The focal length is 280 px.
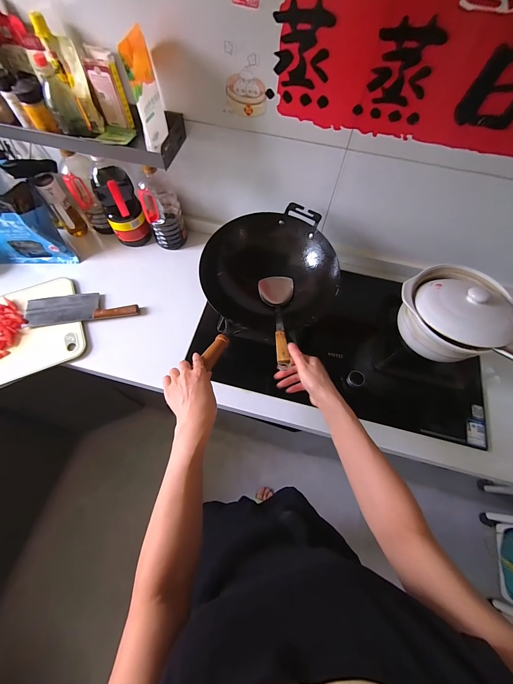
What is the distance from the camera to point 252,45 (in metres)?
0.51

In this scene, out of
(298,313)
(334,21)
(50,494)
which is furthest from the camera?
(50,494)

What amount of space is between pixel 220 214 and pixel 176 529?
2.650 ft

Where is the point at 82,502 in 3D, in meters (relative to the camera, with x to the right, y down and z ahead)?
(-0.850, 0.786, 1.363)

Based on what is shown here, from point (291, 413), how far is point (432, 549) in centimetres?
39.3

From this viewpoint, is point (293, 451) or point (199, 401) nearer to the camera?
point (199, 401)

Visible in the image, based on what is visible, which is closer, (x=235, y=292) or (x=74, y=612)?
(x=235, y=292)

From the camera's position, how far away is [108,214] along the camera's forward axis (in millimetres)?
808

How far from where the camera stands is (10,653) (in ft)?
3.82

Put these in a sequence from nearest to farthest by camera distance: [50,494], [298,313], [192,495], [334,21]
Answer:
[192,495] → [334,21] → [298,313] → [50,494]

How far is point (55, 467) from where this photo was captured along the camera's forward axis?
1261mm

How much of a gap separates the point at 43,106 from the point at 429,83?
0.77m

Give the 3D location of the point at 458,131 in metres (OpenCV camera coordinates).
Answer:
(0.390, -0.407, 0.538)

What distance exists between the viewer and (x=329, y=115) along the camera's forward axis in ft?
1.88

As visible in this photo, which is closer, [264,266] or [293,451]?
[264,266]

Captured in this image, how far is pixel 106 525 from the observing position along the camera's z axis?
1.44m

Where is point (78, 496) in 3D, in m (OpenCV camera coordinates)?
(-0.861, 0.749, 1.351)

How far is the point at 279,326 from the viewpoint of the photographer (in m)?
0.63

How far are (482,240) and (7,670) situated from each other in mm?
2383

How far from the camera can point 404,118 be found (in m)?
0.55

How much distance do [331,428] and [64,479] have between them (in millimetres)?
1399

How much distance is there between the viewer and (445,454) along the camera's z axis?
82.4 centimetres

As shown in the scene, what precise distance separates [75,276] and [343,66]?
83.9 centimetres
